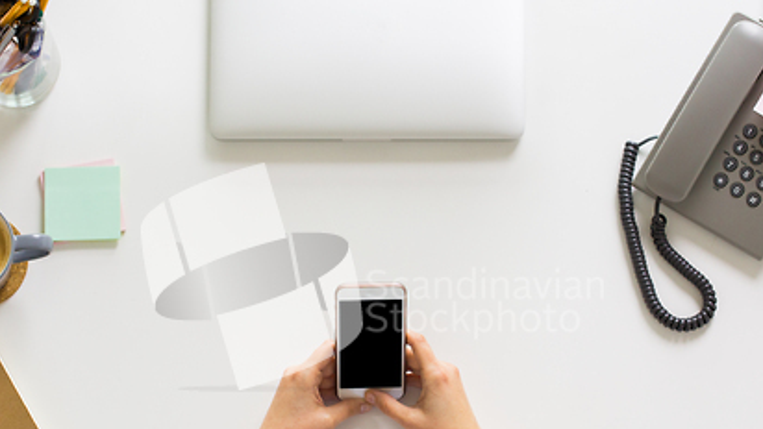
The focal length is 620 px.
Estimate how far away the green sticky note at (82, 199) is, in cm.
89.4
